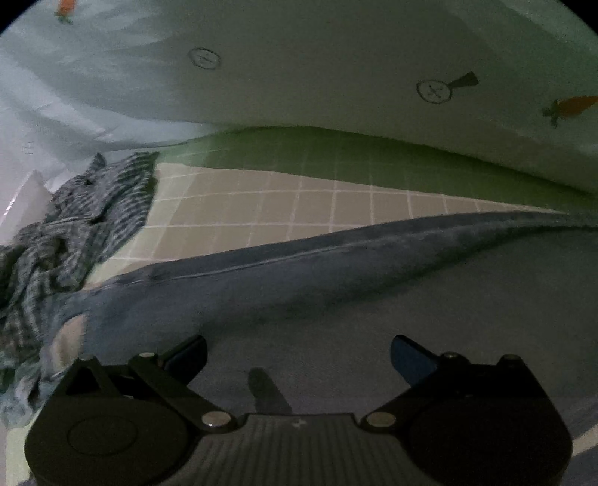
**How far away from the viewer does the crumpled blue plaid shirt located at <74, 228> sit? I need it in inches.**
10.4 inches

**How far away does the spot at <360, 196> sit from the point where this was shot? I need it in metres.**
0.260 metres

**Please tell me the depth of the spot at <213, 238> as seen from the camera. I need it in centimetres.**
26.0 centimetres

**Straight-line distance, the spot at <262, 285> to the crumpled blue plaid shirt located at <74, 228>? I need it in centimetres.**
26.3 centimetres

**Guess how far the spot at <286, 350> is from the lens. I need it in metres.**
0.184 metres

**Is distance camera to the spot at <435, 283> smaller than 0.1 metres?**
no

